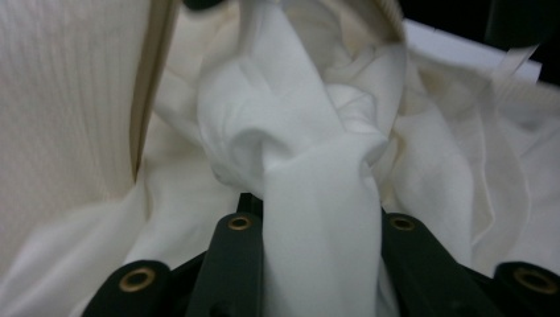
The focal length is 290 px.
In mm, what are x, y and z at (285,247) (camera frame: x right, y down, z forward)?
(1, 21, 67)

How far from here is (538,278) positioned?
58 millimetres

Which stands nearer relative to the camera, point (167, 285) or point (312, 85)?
point (167, 285)

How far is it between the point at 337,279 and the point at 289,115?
44mm

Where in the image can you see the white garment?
(317, 152)

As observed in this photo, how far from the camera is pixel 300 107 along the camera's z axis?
82 mm

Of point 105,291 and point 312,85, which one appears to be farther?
point 312,85

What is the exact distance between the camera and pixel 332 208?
0.230ft

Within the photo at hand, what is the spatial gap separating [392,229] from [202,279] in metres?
0.046

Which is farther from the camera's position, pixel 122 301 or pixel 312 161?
pixel 312 161

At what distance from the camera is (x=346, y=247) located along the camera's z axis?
6.6cm

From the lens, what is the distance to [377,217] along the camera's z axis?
0.070 meters

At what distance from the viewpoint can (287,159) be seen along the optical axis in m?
0.079

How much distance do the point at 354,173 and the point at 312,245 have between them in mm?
21

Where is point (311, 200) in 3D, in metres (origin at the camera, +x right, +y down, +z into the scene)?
(0.008, 0.010, 0.071)

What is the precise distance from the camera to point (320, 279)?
64 mm

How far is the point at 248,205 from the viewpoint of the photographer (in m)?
0.087

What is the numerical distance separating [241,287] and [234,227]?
0.067 ft
